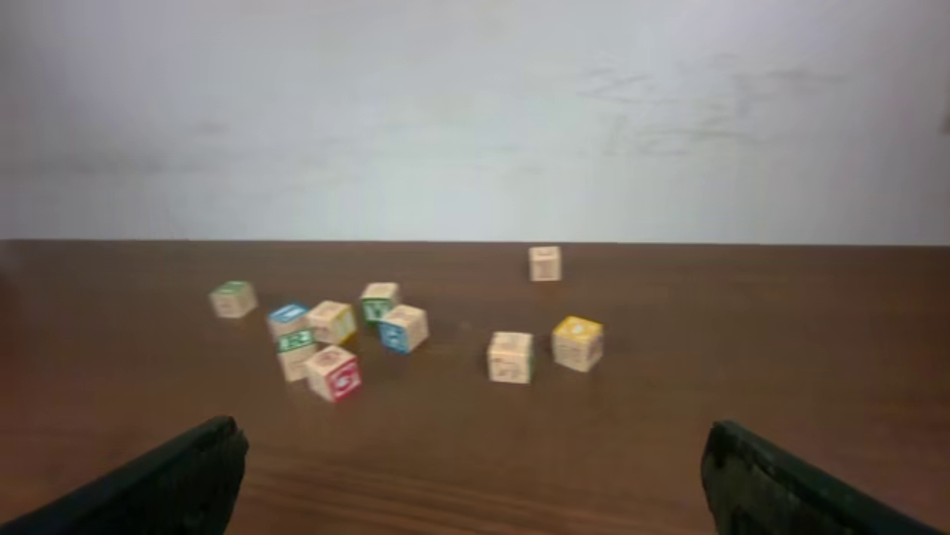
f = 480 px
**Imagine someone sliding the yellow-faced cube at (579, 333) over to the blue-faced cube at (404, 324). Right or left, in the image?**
Left.

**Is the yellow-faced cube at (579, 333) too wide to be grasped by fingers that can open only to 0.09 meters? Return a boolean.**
False

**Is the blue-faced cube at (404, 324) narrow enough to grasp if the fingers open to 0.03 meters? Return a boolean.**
False

